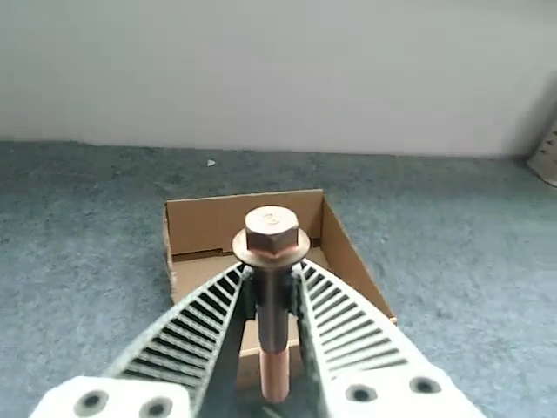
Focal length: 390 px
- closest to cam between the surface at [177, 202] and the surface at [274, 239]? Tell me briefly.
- The surface at [274, 239], it seems.
